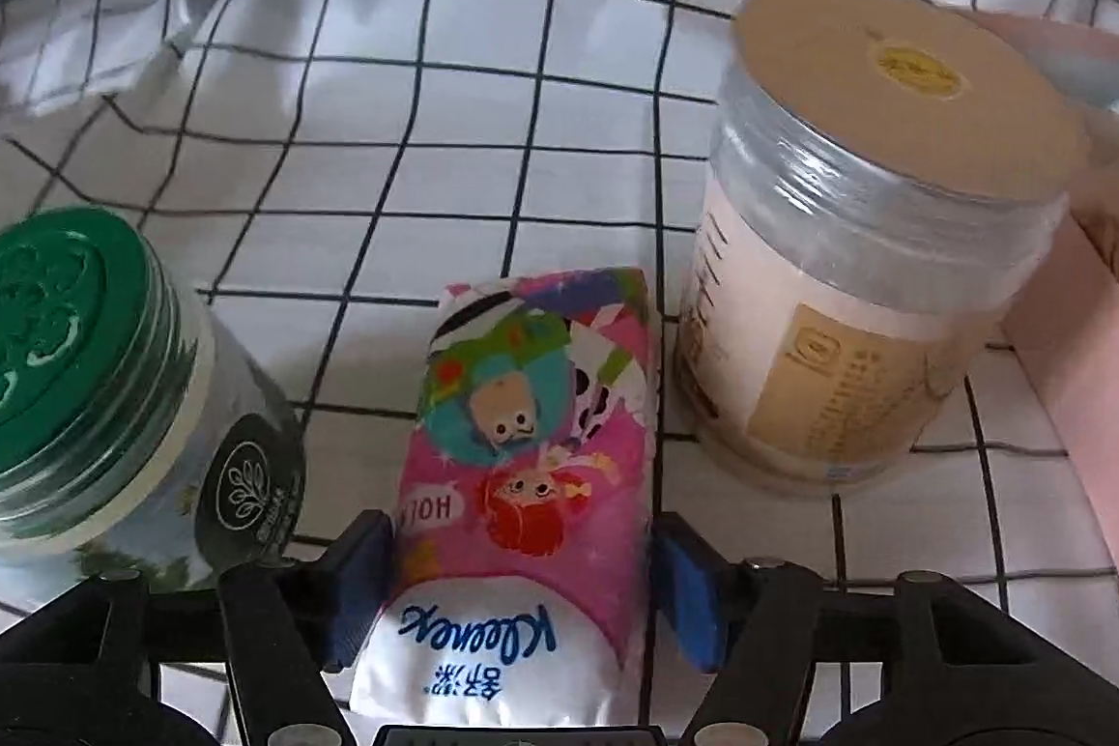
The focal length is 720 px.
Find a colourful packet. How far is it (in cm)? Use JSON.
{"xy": [511, 619], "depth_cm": 12.1}
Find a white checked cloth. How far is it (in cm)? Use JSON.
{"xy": [468, 87], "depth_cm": 26.7}
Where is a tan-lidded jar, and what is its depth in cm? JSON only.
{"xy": [892, 165], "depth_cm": 9.8}
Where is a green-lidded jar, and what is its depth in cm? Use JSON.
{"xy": [76, 418], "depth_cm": 10.1}
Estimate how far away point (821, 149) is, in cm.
10.2
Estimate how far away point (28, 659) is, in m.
0.066
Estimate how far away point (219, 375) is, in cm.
13.1
